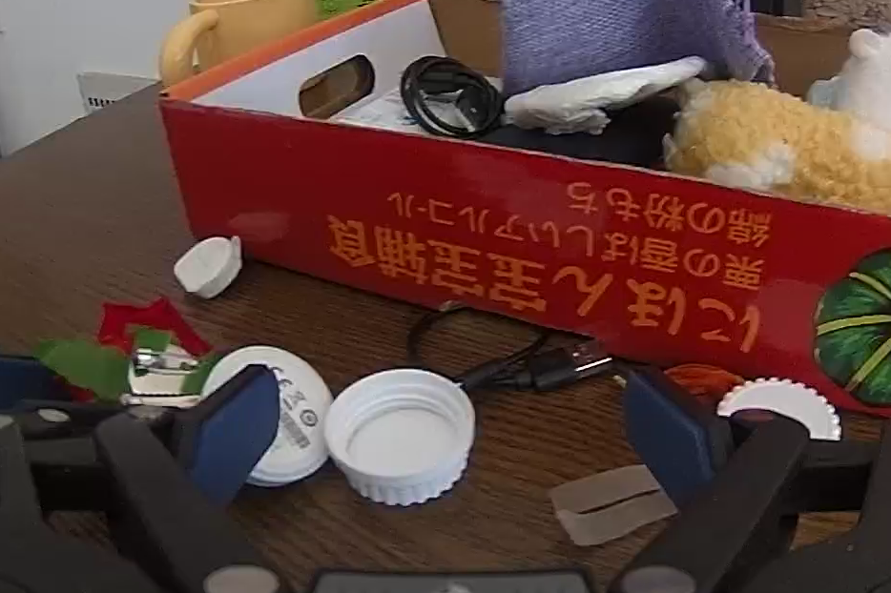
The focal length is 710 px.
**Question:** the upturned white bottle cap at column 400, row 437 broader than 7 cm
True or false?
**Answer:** False.

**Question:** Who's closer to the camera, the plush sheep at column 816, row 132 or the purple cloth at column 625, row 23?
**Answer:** Going with the plush sheep.

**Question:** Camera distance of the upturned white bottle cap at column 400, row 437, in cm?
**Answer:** I'd estimate 18.8 cm.

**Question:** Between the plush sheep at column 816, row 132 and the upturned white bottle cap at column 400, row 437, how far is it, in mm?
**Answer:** approx 168 mm

